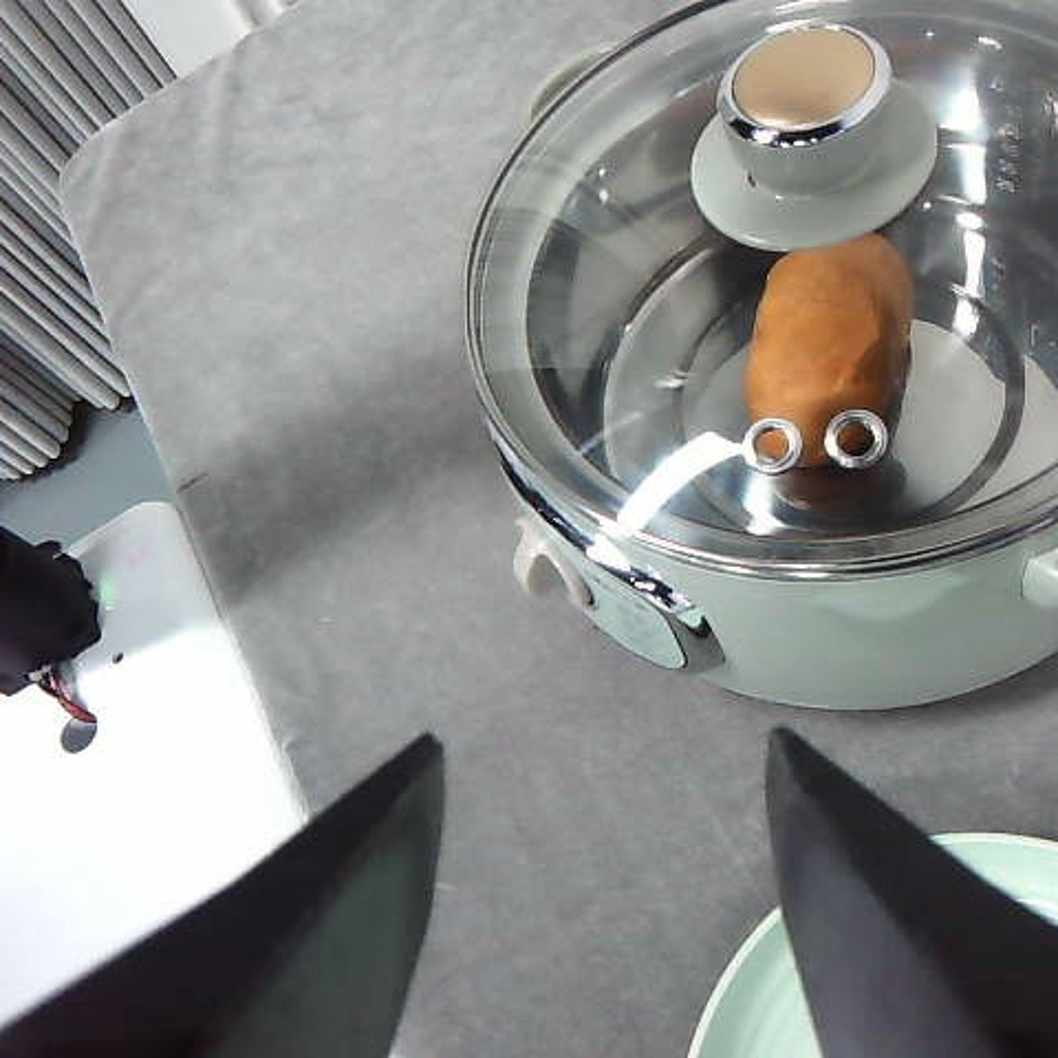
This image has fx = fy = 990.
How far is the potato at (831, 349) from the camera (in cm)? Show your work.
True size ≈ 5.7 cm
Endpoints: (752, 346), (908, 353)
Size in pixels = √((908 − 752)² + (353 − 346)²) = 156 px
Distance from the camera = focal length × true size ÷ size in pixels = 990 × 5.7 ÷ 156 = 36.2 cm
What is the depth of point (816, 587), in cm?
27.2
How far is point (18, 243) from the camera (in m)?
1.36
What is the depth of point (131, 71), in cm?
123.7
